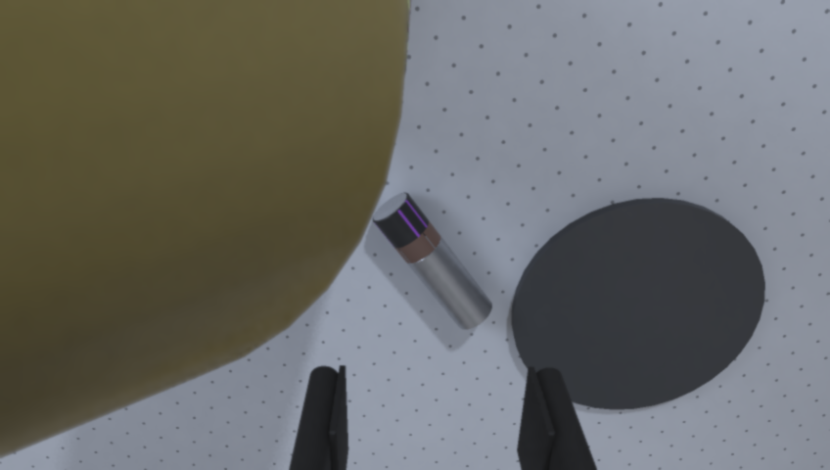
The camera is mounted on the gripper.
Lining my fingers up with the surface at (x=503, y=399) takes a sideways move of 3.2 cm right.
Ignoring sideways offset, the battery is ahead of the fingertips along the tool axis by 6.6 cm.
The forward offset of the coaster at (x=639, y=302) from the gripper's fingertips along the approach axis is 7.5 cm.
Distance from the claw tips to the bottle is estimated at 10.5 cm.
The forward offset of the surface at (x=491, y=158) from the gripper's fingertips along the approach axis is 7.9 cm.
